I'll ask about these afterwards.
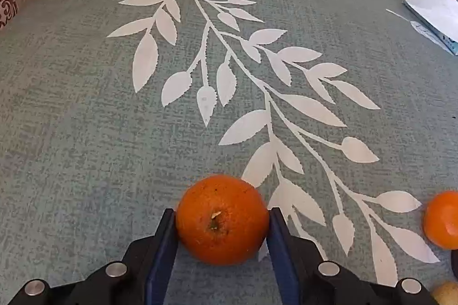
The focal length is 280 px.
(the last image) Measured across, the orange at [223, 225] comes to 3.7 cm.
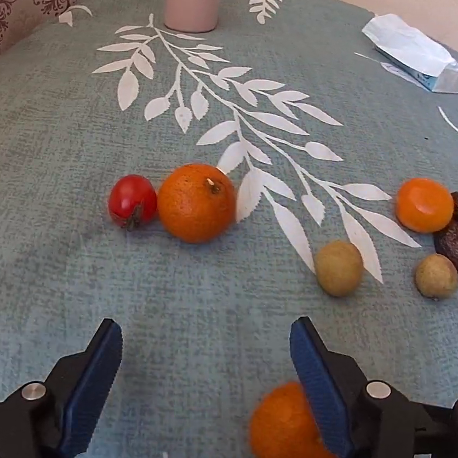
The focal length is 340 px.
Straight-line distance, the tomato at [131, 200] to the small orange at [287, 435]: 11.9 cm.
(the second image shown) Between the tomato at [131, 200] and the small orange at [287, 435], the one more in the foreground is the small orange.
